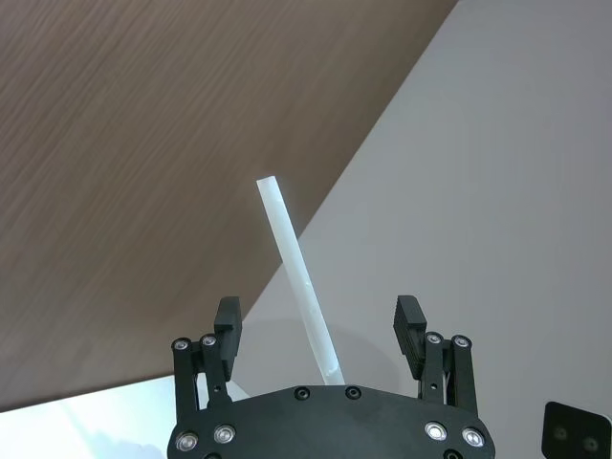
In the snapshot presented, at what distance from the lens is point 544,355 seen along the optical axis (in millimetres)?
590

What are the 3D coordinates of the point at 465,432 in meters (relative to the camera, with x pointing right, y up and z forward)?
(0.054, -0.068, 0.125)

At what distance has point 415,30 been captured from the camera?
0.705 metres

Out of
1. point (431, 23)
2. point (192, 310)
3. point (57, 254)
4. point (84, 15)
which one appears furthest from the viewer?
point (431, 23)

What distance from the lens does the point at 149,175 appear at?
1.227 ft

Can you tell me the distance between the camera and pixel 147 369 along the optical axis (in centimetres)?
58.5

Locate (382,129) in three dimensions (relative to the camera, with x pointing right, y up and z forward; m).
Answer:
(0.157, 0.208, 0.771)

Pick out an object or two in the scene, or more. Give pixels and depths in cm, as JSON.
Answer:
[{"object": "straw", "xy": [297, 282], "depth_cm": 16.0}]

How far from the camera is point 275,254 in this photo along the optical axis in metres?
0.737

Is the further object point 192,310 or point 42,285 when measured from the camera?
point 192,310

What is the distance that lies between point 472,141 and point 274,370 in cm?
58.9

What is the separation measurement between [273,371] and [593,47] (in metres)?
0.848

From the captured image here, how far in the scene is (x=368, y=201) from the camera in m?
0.753

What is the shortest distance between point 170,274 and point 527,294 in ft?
1.840

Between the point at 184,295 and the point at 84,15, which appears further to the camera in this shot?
the point at 184,295

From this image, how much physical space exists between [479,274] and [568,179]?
21.9 centimetres

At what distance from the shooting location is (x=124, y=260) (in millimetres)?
413

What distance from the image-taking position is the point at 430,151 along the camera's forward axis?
728 mm
